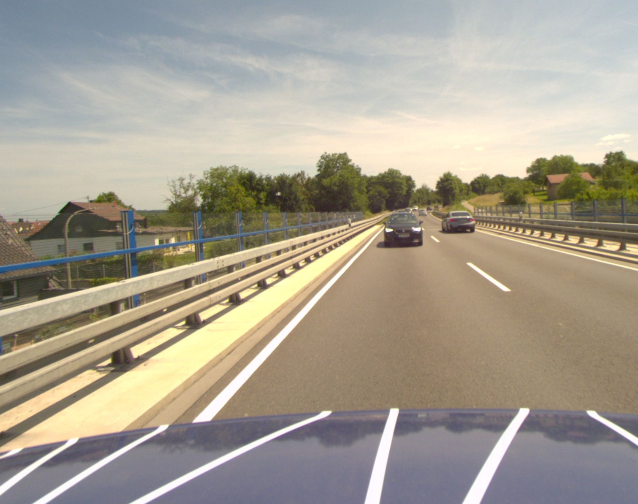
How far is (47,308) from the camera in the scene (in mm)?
20425

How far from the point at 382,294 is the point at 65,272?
5000mm

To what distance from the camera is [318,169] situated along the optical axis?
7024 centimetres

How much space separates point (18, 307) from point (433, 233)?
22.3 m

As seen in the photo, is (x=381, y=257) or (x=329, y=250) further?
(x=329, y=250)

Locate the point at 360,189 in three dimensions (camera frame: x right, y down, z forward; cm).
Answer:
(773, -1098, 6691)

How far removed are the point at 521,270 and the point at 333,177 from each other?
54.6m

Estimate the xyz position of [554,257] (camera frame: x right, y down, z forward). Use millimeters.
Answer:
(7428, 220, 10987)

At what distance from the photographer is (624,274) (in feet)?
25.5

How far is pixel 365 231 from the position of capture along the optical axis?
29818mm

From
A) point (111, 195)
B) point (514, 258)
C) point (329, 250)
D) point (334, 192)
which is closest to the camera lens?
point (514, 258)

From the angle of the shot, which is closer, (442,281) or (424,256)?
(442,281)

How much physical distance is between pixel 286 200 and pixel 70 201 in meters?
28.2

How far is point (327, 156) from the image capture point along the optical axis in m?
66.3

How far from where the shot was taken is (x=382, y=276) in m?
10.1

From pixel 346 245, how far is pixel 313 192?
4716 cm

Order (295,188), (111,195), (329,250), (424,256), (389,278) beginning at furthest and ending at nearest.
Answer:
(111,195) → (295,188) → (329,250) → (424,256) → (389,278)

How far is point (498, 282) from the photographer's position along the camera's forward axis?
7916 mm

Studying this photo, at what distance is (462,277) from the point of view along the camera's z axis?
29.0ft

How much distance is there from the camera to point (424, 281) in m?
8.59

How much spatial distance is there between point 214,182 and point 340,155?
28303mm

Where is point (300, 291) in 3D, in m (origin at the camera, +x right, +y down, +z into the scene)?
(-0.30, 0.81, 8.40)

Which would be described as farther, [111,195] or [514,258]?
[111,195]
